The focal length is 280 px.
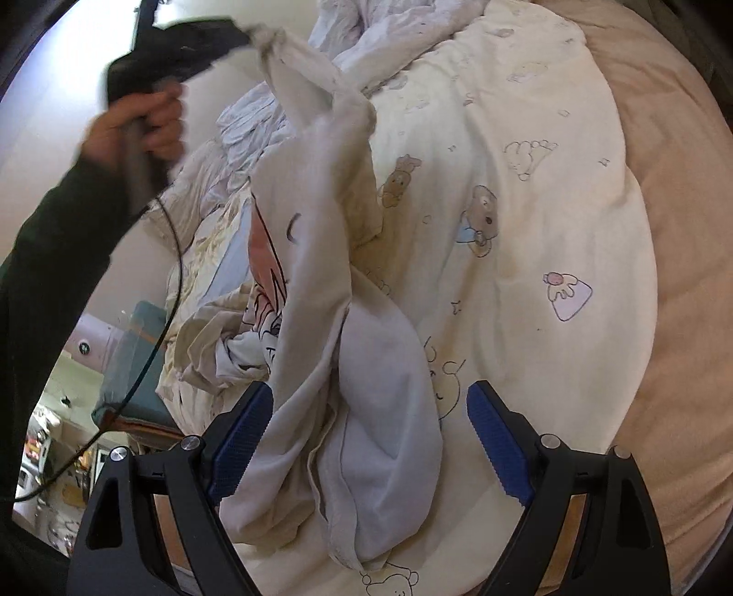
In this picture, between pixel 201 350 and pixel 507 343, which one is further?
pixel 201 350

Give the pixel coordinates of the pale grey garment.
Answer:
[349,320]

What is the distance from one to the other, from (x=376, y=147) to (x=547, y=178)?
0.251m

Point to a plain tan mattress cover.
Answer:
(678, 275)

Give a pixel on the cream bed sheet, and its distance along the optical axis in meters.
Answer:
(527,230), 0.148 meters

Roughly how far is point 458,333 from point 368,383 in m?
0.060

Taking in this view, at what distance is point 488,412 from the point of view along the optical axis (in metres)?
0.089

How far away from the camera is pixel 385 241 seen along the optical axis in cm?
24.0

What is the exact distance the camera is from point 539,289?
0.131 m

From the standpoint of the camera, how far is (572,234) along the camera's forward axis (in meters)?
0.125

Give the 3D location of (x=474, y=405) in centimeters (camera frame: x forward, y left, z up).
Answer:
(10.1, -4.4, -4.0)

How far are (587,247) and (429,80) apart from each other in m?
0.358

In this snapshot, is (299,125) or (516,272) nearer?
(516,272)

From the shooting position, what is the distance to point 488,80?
0.215 meters

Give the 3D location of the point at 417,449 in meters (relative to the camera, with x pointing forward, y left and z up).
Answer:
(0.126, -0.026, -0.072)

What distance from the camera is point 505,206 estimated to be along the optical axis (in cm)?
16.4

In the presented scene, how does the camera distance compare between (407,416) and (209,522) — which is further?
(407,416)

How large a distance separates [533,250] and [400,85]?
1.392 ft

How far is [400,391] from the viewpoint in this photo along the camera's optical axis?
0.457ft
